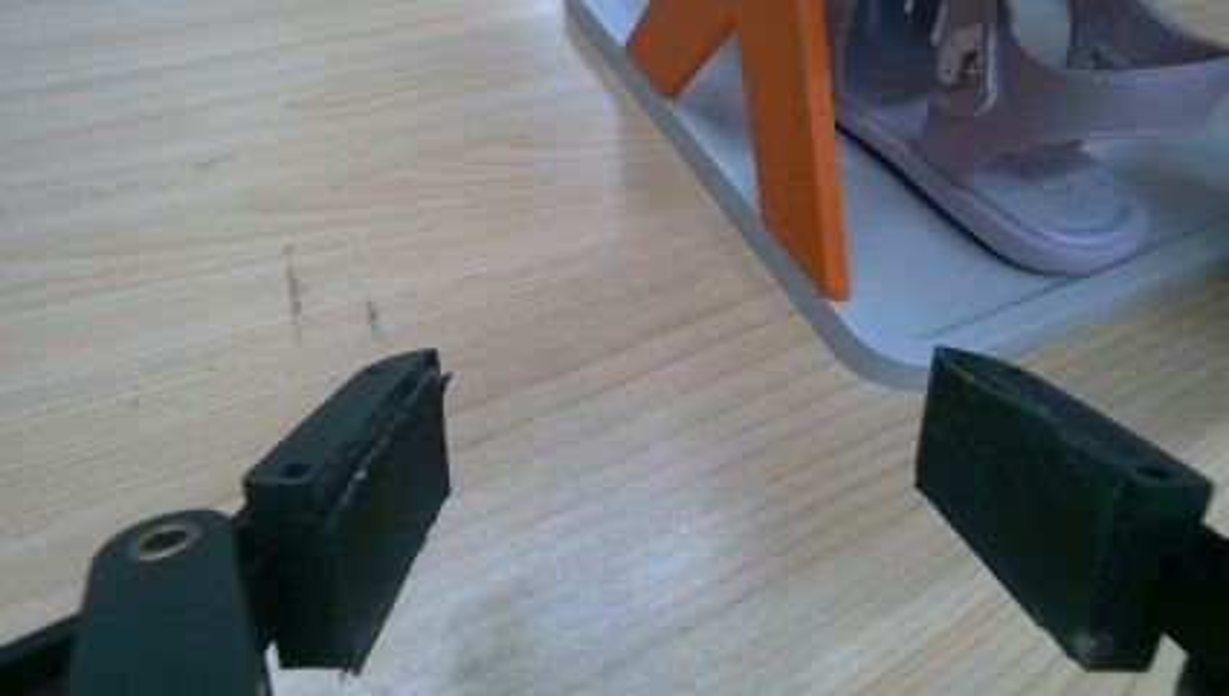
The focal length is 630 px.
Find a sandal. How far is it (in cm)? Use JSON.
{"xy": [984, 129], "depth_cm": 18.0}
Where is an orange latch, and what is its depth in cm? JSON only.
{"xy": [685, 27], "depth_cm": 20.6}
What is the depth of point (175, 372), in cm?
17.0
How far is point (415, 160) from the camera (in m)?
0.227
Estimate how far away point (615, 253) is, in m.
0.203
